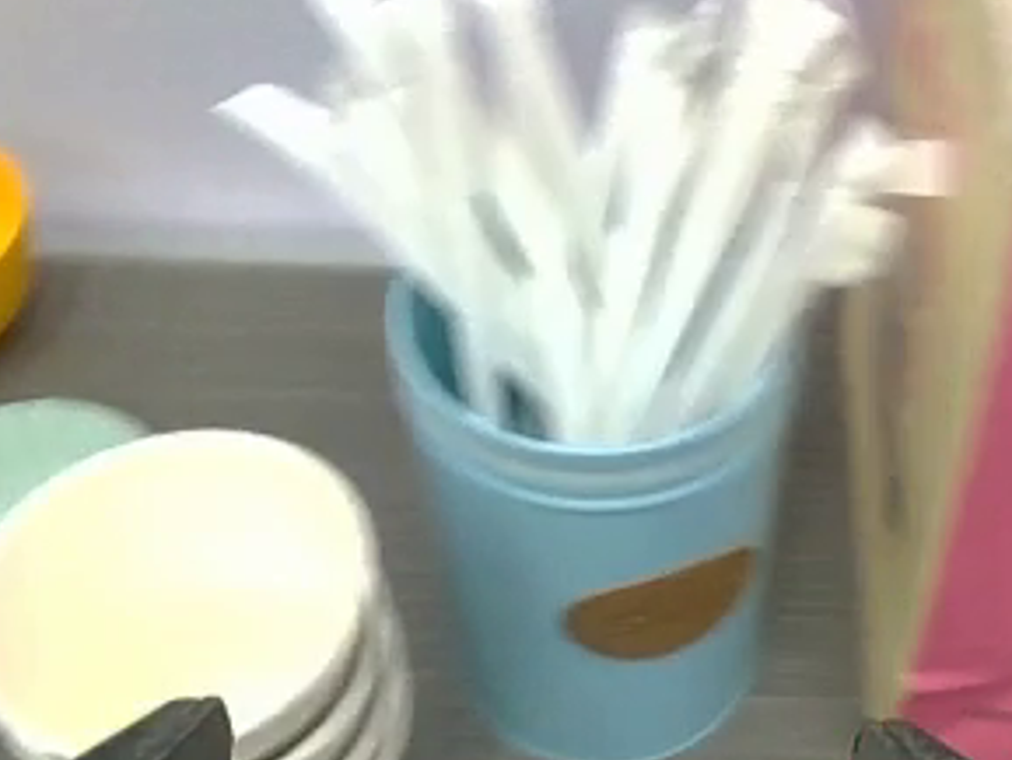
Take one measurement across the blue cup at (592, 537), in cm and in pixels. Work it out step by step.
Real size ≈ 9.5 cm
Endpoints: (435, 516), (768, 561)
Size in pixels = √((768 - 435)² + (561 - 516)²) = 336 px
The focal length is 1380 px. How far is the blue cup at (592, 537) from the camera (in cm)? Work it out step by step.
Depth = focal length × real size / size in pixels = 1380 × 9.5 / 336 = 39.0 cm
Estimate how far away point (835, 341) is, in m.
0.537
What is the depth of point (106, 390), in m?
0.550
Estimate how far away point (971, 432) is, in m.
0.310
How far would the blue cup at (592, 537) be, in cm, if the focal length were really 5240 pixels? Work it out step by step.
Depth = focal length × real size / size in pixels = 5240 × 9.5 / 336 = 148.2 cm
